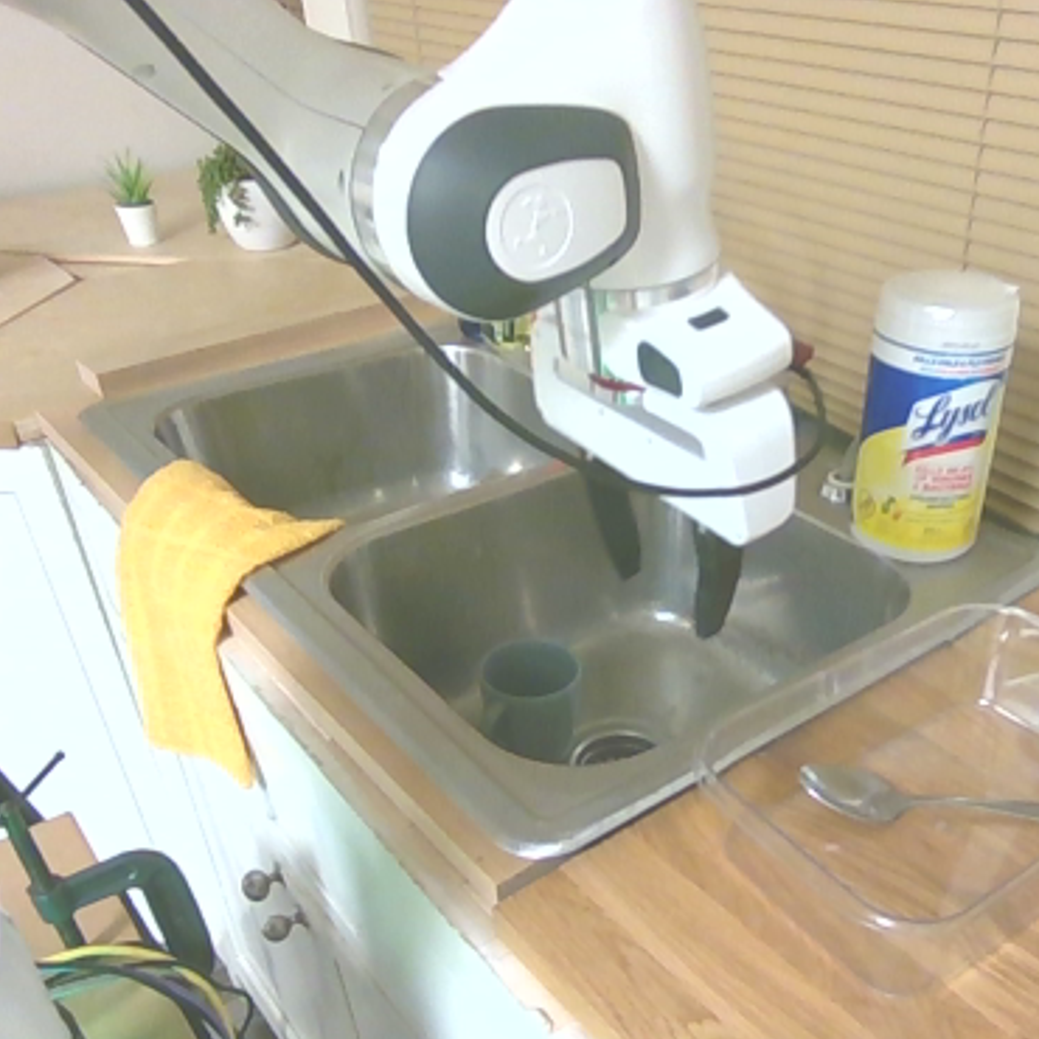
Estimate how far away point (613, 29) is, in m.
0.457
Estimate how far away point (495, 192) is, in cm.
43.5
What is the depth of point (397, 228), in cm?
45.2
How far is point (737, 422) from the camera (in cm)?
53.3
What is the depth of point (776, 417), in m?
0.544
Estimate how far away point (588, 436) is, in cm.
65.2
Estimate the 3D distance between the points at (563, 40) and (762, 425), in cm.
18.6
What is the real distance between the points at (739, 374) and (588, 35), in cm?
15.4
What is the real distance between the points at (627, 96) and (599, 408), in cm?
18.3
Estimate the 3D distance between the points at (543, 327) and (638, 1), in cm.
20.5
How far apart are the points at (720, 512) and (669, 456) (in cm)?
4.4
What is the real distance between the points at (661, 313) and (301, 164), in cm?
17.3
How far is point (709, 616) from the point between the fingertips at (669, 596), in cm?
5.3
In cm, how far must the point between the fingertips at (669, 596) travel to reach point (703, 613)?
5.4
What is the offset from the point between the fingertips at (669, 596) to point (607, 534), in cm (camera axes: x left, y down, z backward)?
3.9, -4.0, -0.7
